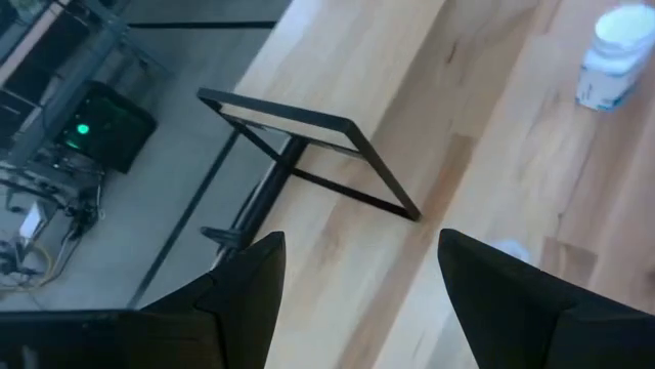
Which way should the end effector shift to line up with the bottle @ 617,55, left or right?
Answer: right
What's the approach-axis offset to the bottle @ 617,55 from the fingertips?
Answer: 0.193 m
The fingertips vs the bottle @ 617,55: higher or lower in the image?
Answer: lower
